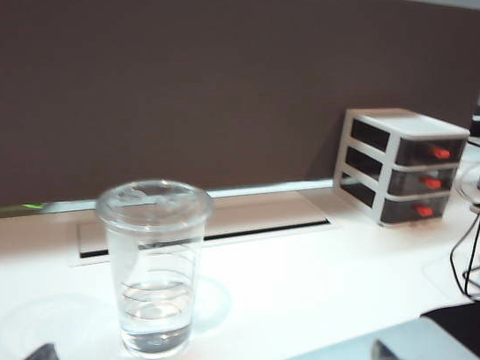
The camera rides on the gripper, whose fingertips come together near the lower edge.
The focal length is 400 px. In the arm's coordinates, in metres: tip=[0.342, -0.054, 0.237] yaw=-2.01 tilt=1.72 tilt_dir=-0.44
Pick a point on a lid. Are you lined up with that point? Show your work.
Lid: at (154, 203)
Going straight down, the gripper lands: below the image
Error right in the image: about -0.070 m
Error up in the image: about 0.232 m
Image right, in the arm's axes = (cos(yaw), sin(yaw)) = (cos(-2.01), sin(-2.01)) = (-0.425, -0.905)
Image up, in the arm's axes = (-sin(yaw), cos(yaw)) = (0.905, -0.425)
Move = error right * image right + error up * image up = -0.070 * (-0.425, -0.905) + 0.232 * (0.905, -0.425) = (0.240, -0.035) m
New position = tip + move = (0.342, -0.054) + (0.240, -0.035) = (0.582, -0.089) m
Length of the move = sqrt(0.240^2 + (-0.035)^2) = 0.243 m
Lined up (within 0.02 m)? 0.243 >= 0.02, so no
